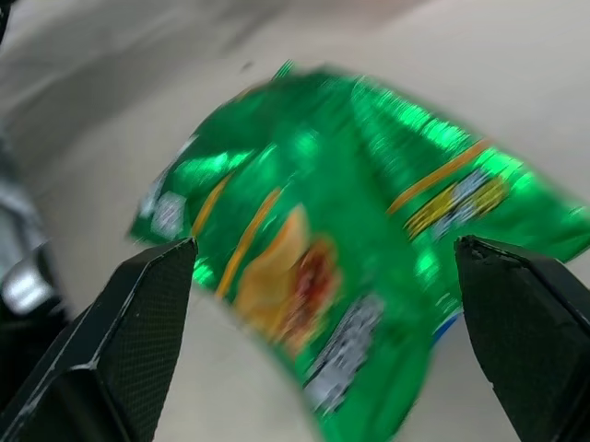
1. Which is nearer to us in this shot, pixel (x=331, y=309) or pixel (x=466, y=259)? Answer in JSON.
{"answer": "pixel (x=466, y=259)"}
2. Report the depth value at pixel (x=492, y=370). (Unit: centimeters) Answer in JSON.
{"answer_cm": 7.8}
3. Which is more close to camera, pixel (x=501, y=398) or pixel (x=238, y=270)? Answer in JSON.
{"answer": "pixel (x=501, y=398)"}
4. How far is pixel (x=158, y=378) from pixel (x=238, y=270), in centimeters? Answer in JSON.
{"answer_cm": 7.0}
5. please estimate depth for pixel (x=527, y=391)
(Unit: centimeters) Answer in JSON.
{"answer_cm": 6.7}
